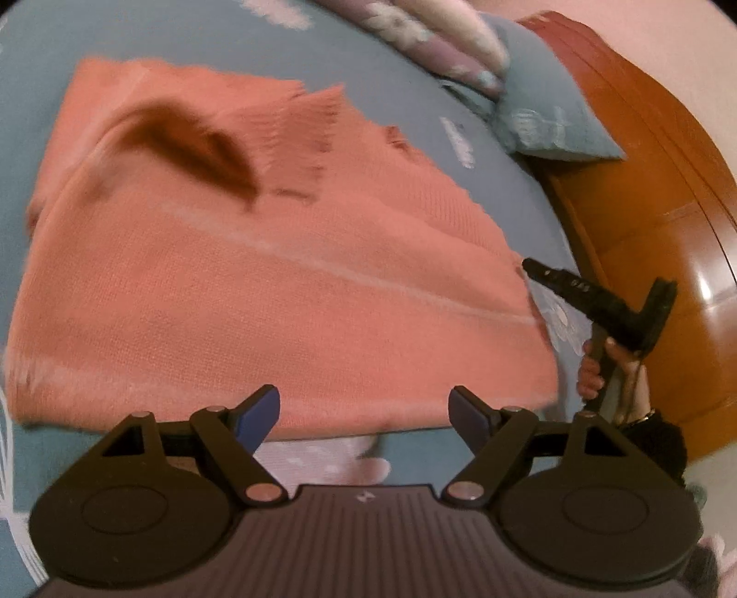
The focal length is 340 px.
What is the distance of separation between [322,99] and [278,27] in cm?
28.9

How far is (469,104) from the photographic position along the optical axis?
75.6cm

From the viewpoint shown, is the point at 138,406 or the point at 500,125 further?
the point at 500,125

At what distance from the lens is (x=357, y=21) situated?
1.738ft

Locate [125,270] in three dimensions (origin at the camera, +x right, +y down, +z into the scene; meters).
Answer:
(-0.118, -0.020, 0.137)

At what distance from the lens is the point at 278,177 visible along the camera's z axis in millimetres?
206

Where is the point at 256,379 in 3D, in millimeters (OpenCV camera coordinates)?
(-55, 35, 167)

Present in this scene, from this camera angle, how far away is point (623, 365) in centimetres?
28.6

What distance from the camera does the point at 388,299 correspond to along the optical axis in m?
0.253

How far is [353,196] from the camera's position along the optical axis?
255mm

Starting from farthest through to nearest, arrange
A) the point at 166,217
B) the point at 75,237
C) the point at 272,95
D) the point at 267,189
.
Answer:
the point at 272,95 → the point at 267,189 → the point at 166,217 → the point at 75,237

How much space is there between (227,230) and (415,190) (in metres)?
0.207

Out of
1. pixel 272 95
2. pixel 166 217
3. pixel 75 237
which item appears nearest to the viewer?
pixel 75 237

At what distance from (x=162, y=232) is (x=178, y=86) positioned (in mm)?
132

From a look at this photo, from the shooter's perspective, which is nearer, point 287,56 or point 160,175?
point 160,175

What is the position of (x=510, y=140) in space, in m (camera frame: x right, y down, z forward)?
(0.381, -0.452, 0.765)

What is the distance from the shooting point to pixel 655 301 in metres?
0.260

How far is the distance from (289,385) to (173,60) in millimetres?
289

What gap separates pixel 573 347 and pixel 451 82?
0.691m

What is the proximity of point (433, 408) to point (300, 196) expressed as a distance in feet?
0.578

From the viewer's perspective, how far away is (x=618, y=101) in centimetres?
74.6

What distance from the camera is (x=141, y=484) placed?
51 mm

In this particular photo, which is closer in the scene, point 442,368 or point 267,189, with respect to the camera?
point 267,189
